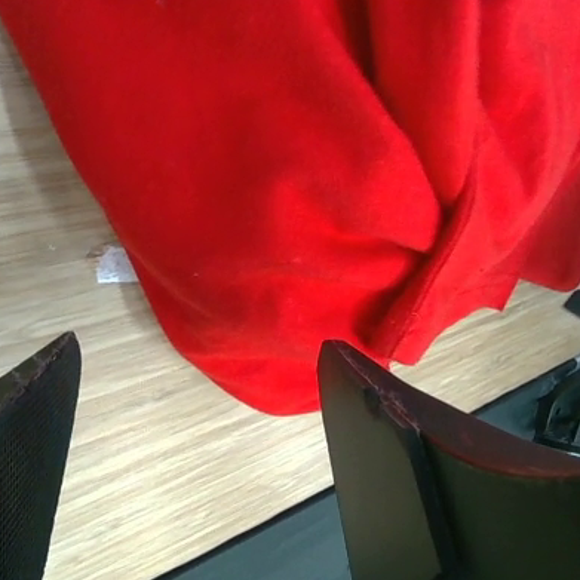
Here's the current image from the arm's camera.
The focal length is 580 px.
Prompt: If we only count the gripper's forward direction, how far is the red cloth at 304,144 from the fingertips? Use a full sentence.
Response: The red cloth at 304,144 lies ahead of the gripper tips, along the gripper axis, by 3.5 cm.

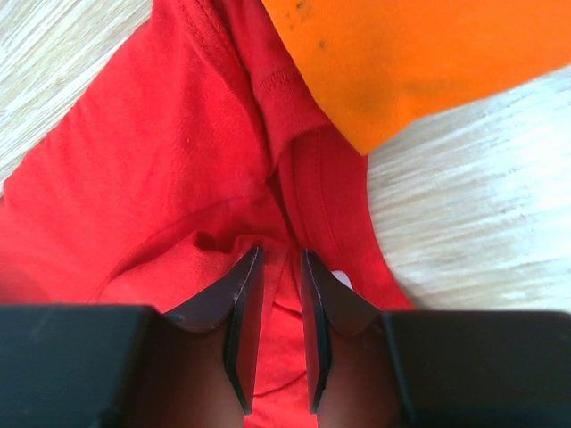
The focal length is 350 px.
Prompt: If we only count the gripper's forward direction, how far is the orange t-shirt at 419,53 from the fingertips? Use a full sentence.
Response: The orange t-shirt at 419,53 lies ahead of the gripper tips, along the gripper axis, by 0.9 cm.

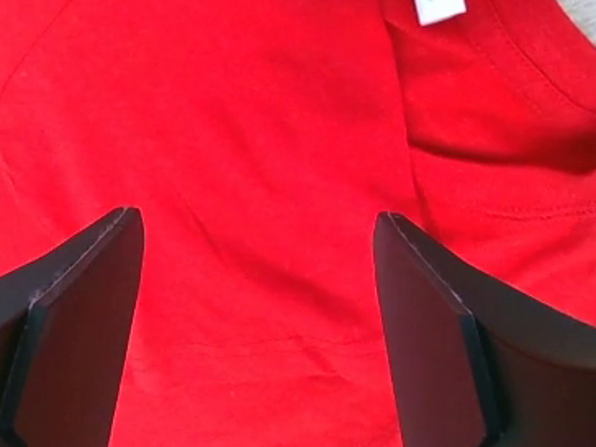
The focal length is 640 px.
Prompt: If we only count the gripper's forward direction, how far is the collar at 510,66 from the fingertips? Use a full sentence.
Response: The collar at 510,66 lies ahead of the gripper tips, along the gripper axis, by 6.7 cm.

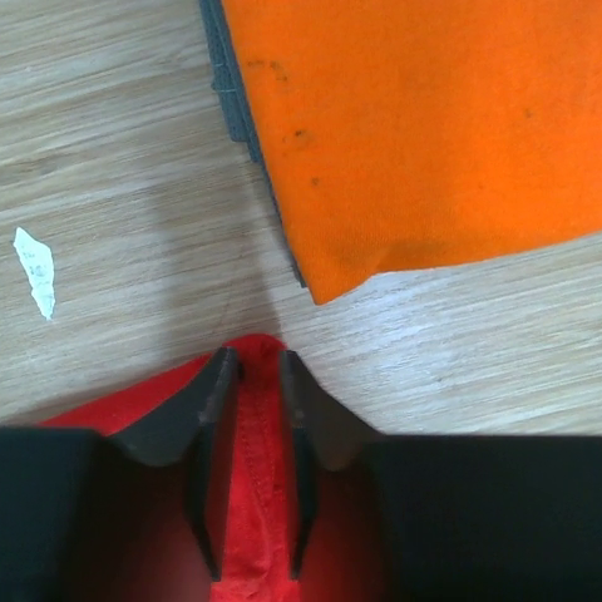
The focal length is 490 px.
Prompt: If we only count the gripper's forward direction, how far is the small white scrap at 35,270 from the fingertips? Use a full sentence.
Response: The small white scrap at 35,270 lies ahead of the gripper tips, along the gripper axis, by 2.3 cm.

